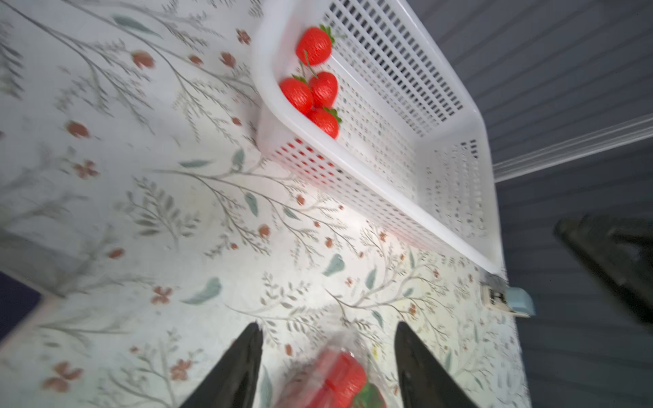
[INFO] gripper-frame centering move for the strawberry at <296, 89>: 3 cm to the left; 8 cm up
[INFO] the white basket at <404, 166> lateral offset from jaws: 13 cm to the right
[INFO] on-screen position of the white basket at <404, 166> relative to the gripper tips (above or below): above
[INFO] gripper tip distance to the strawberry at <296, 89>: 21 cm
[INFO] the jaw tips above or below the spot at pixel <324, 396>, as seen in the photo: above
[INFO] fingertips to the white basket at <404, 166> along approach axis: 31 cm
